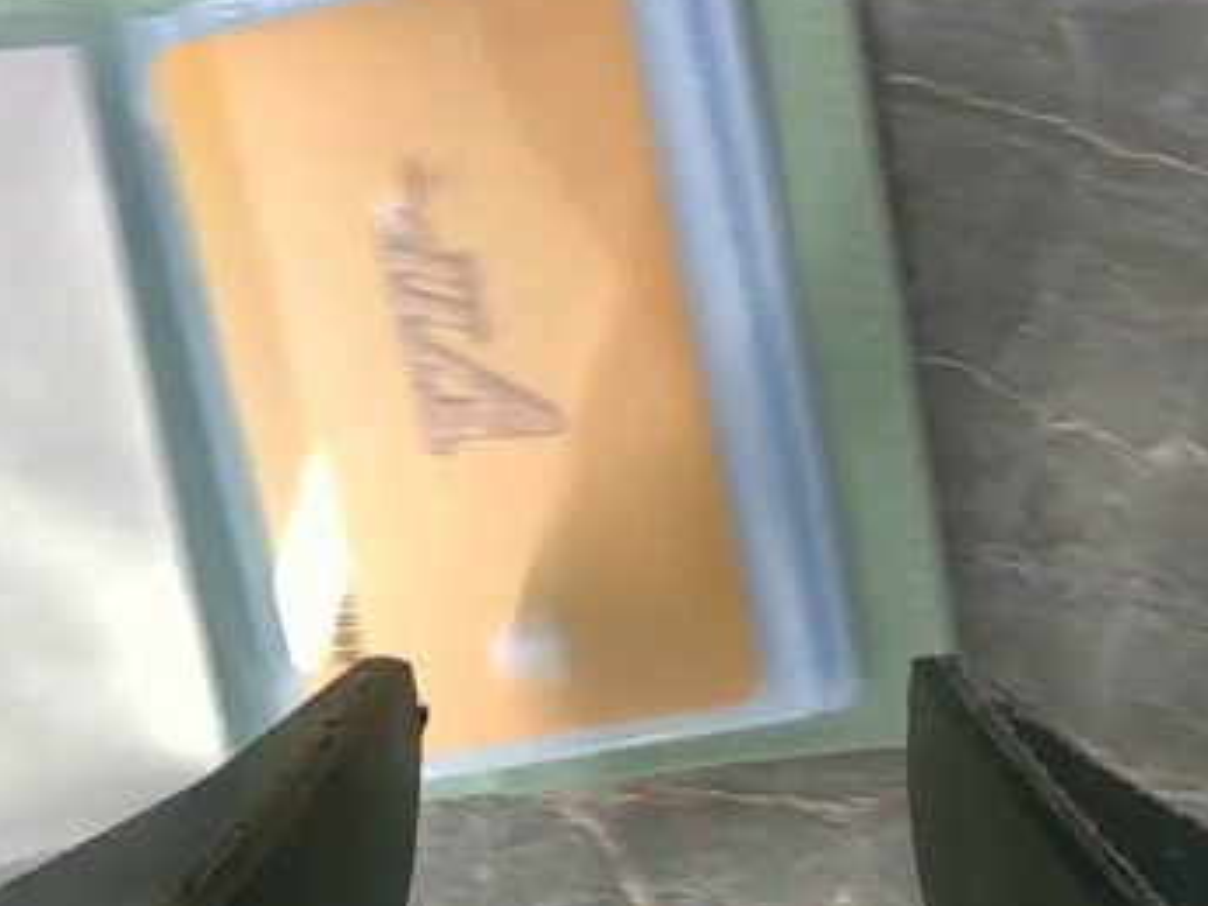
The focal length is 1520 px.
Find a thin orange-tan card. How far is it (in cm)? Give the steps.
Position in the image: (407, 127)
Endpoints: (241, 418), (688, 318)
Size in the image = sqrt((688 - 241)^2 + (418 - 318)^2) = 458 px
Actual size: about 5.5 cm
Depth = focal length * actual size / size in the image = 1520 * 5.5 / 458 = 18.3 cm
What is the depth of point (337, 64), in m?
0.17
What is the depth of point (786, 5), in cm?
16.9
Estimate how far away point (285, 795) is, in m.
0.10
